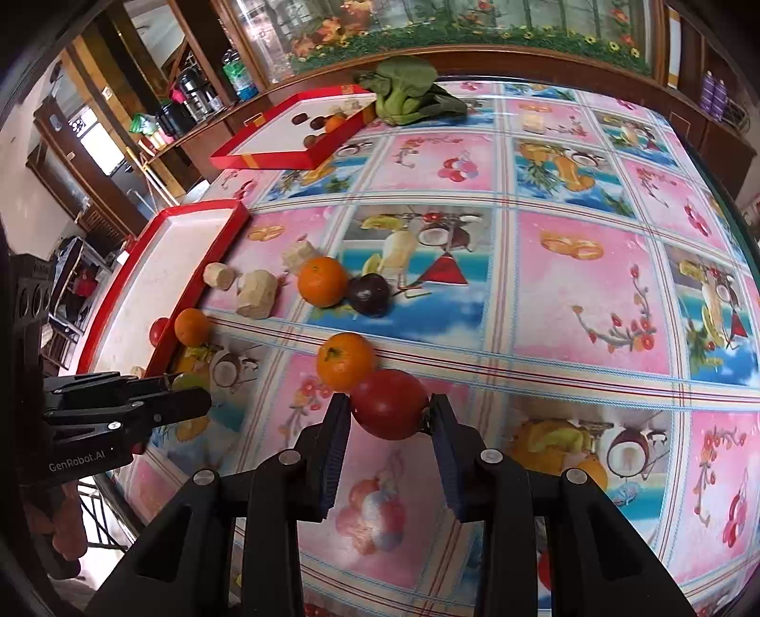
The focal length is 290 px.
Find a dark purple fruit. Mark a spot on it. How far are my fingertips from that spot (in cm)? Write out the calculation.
Where the fingertips would meet: pixel (390, 407), depth ~ 12.9 cm
Dark purple fruit: pixel (368, 294), depth ~ 18.2 cm
Ahead = object depth - fingertip depth = 18.2 - 12.9 = 5.3 cm
Right of the fingertips ~ -1.3 cm
Down from the fingertips ~ -5.7 cm
Total distance = sqrt(ahead**2 + right**2 + down**2) = sqrt(5.3**2 + (-1.3)**2 + (-5.7)**2) = 7.9 cm
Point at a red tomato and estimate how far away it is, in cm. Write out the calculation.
Position in the image: (389, 401)
Edges: (350, 391), (422, 415)
Apparent size = sqrt((422 - 350)**2 + (415 - 391)**2) = 76 px
True size ~ 3.1 cm
Depth = focal length * true size / apparent size = 290 * 3.1 / 76 = 11.8 cm
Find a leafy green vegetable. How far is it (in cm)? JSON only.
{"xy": [404, 88], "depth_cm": 28.2}
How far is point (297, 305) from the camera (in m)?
0.220
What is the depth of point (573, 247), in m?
0.185
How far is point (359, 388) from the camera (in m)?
0.117
